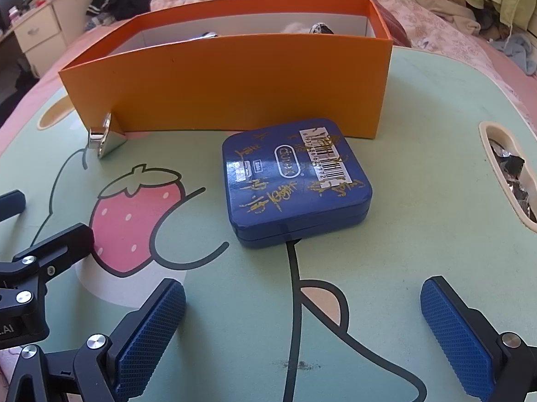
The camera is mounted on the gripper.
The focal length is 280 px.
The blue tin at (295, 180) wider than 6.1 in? No.
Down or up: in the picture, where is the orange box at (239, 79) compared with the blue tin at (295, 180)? Up.
